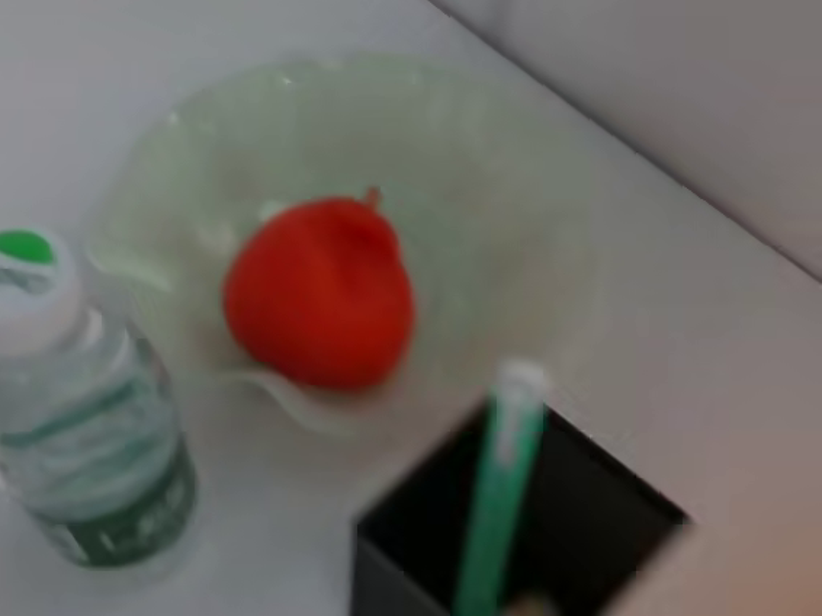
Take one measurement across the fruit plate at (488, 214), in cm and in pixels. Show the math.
True size ≈ 18.5 cm
Edges: (291, 63), (395, 414)
Size in pixels = sqrt((395 - 291)^2 + (414 - 63)^2) = 366 px
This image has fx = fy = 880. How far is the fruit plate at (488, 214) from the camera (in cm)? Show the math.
Depth = focal length * true size / size in pixels = 880 * 18.5 / 366 = 44.5 cm
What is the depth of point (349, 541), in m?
0.37
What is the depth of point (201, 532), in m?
0.37
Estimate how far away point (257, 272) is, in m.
0.36
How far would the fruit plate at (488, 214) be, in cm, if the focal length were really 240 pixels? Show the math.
Depth = focal length * true size / size in pixels = 240 * 18.5 / 366 = 12.1 cm
